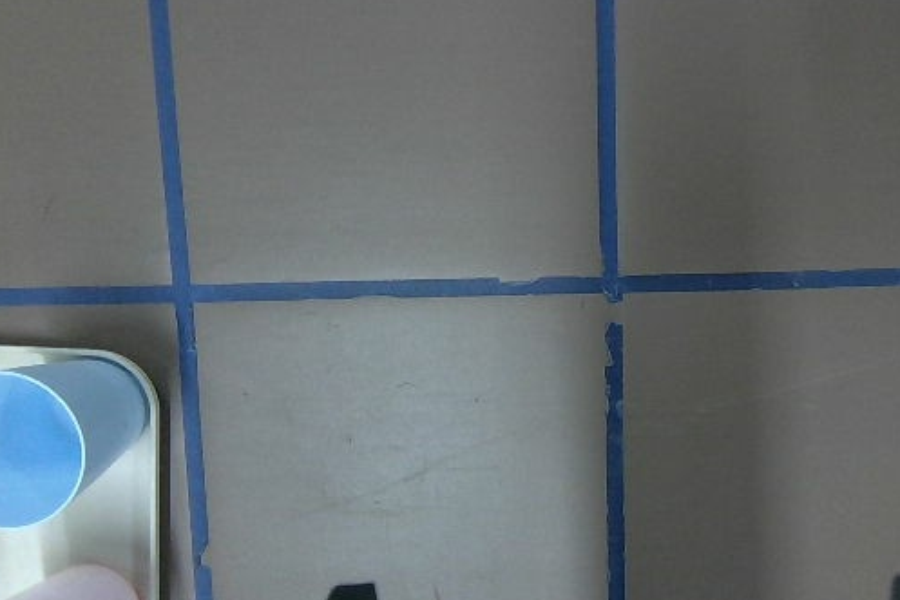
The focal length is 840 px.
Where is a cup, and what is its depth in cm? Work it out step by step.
Location: (98, 419)
Edges: (64, 361), (64, 508)
Apparent span = 508 - 361 = 147 px
Real span ≈ 7.3 cm
Distance = focal length · real span / apparent span = 840 · 7.3 / 147 = 41.7 cm
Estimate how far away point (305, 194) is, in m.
0.465
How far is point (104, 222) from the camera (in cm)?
46.5
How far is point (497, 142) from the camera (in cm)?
46.3
